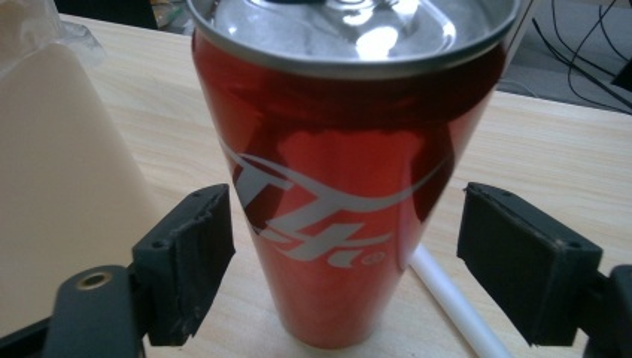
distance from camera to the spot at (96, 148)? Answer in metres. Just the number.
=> 0.124
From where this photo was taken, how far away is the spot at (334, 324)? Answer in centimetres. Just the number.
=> 11.0
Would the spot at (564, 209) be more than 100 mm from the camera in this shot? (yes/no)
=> yes
